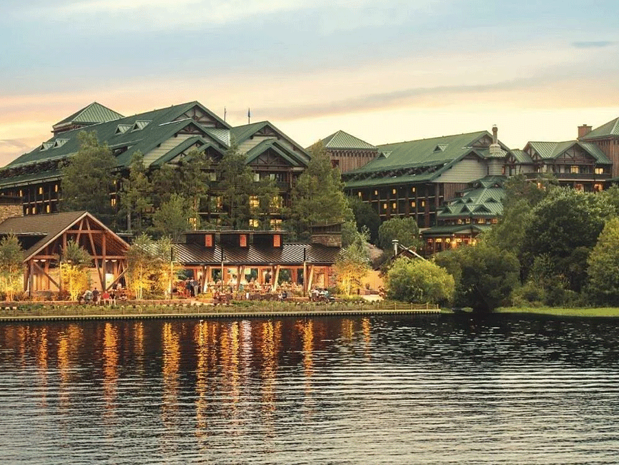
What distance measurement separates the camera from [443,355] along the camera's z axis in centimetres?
7154

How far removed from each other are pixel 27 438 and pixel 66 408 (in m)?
6.44

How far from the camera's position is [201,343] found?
255 ft

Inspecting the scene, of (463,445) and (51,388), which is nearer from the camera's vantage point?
(463,445)

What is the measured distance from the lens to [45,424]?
45478 mm

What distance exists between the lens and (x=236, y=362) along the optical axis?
6700 cm

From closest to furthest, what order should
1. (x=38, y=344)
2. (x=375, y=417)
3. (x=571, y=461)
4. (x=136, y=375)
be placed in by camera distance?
(x=571, y=461), (x=375, y=417), (x=136, y=375), (x=38, y=344)

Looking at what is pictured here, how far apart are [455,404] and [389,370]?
11.8 metres

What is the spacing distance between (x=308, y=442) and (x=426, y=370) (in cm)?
2176

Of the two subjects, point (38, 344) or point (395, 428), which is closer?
point (395, 428)

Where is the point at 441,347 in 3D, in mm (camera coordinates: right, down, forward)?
(7903, 6859, 76485)

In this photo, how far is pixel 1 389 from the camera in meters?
54.3

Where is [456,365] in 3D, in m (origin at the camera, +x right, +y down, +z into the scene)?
(7.65, 6.91, 66.73)

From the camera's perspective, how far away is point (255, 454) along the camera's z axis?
41130 millimetres

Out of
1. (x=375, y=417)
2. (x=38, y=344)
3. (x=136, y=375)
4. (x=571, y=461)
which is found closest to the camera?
(x=571, y=461)

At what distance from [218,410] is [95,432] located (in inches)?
275

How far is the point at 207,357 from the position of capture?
69.1 m

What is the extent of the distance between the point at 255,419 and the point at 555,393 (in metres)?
14.6

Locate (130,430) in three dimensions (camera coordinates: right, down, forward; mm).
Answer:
(-6312, 6956, 44914)

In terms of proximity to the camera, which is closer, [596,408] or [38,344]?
[596,408]

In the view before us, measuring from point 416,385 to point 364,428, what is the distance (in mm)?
12430

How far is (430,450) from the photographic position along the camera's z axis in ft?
138

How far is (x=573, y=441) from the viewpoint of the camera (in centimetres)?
4359
